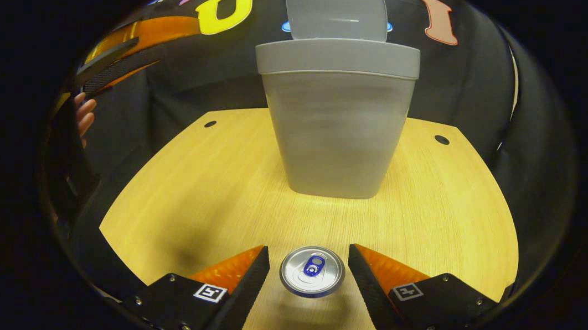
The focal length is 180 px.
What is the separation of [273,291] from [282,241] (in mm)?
91

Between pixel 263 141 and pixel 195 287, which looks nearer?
pixel 195 287

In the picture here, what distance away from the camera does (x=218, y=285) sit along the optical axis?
7.5 centimetres

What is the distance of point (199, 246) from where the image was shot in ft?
0.777

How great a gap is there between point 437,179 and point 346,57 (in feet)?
1.134

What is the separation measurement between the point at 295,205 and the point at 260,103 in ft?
1.801

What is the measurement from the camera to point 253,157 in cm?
41.4

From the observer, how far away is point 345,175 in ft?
0.849

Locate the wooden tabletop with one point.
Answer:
(201, 190)

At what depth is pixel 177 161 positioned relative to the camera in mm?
448

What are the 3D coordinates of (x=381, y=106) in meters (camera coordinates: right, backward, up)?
(0.095, -0.168, 0.076)

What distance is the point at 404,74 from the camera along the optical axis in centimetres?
13.2

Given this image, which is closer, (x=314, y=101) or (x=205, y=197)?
(x=314, y=101)

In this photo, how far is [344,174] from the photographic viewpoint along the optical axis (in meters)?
0.258

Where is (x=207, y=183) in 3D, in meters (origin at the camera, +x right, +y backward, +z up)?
(-0.192, -0.357, -0.043)

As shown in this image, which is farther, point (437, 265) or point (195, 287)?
point (437, 265)

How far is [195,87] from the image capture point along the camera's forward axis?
0.645 meters

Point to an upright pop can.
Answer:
(312,272)

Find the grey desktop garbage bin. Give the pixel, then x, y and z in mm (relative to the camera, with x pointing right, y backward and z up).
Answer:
[340, 130], at (56, -206, 49)

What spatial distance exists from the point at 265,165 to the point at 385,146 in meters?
0.256
